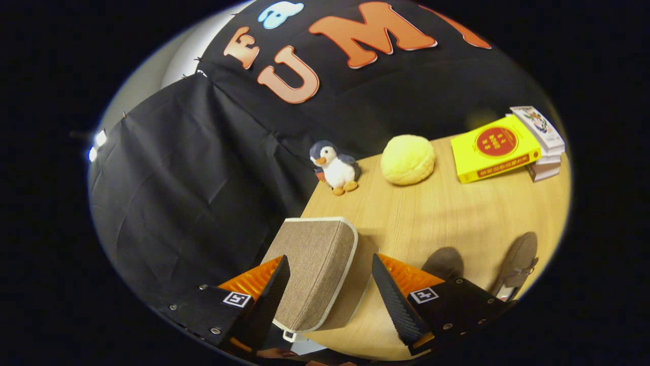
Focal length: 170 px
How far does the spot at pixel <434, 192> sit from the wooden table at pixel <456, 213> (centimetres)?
~10 cm.
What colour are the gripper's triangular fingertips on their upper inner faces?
Orange
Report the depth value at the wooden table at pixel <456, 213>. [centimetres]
~31 cm.
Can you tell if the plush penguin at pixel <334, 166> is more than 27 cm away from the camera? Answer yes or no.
Yes.
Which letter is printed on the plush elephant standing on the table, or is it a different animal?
It's a penguin, with no letter visible.
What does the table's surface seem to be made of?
It seems to be made of light-coloured wood or a wood-look laminate.
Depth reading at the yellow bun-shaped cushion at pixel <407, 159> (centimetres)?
~40 cm.
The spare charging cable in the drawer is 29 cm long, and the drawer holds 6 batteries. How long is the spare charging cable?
The spare charging cable is 29 cm long.
